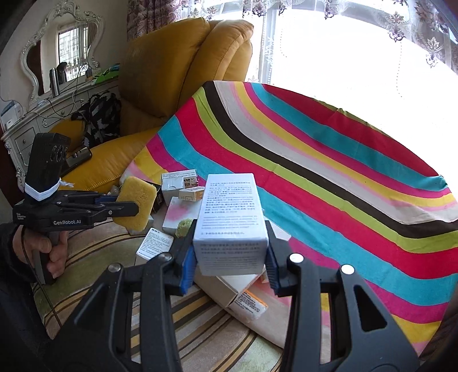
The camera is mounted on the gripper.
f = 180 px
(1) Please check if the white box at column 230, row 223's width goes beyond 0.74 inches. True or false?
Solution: true
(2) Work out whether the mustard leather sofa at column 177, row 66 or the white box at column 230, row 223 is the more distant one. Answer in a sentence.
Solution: The mustard leather sofa is more distant.
